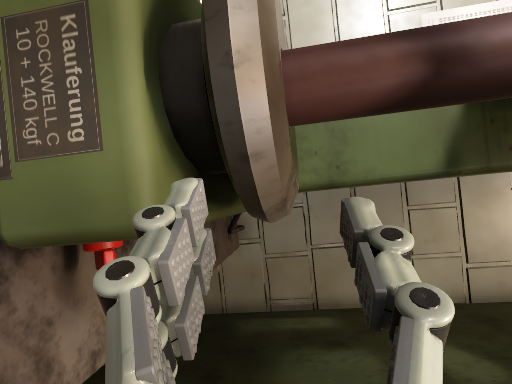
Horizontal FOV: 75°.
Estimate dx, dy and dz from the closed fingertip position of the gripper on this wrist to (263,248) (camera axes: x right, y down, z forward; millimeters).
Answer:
(13, 141, 771)

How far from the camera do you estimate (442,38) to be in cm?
21.9

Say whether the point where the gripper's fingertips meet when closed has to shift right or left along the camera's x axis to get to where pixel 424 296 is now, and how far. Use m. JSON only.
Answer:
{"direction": "right", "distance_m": 0.038}

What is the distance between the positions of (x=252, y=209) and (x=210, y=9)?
0.392 feet

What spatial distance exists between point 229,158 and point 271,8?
0.09m

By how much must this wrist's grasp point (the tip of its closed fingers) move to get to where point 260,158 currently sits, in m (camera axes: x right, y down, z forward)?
(-0.006, -0.034, 0.039)

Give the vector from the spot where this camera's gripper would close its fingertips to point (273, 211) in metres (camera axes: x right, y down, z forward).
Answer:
(0.004, -0.002, 0.079)

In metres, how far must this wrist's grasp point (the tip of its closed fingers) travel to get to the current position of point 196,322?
0.05

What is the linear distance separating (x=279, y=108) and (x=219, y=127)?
35mm

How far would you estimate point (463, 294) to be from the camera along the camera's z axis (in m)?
0.83

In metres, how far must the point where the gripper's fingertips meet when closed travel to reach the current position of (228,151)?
0.06

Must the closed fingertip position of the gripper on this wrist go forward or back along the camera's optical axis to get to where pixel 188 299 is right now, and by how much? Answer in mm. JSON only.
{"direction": "back", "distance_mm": 29}

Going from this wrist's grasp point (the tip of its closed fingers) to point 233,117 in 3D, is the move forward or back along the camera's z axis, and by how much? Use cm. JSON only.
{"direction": "forward", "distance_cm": 2.8}

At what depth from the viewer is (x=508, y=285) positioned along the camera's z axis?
81.6 cm

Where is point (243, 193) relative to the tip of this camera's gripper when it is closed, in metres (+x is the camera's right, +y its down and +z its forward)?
(-0.016, -0.014, 0.062)

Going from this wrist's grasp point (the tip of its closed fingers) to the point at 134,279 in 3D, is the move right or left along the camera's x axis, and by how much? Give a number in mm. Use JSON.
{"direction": "left", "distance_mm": 40}

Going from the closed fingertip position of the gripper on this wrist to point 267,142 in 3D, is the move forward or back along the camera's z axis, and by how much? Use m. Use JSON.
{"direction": "forward", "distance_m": 0.036}

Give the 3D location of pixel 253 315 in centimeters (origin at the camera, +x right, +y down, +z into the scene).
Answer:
(-0.7, 32.4, 86.9)

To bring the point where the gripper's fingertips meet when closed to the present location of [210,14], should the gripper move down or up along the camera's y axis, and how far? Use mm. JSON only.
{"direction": "up", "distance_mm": 106}

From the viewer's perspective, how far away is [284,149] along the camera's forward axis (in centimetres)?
19.5
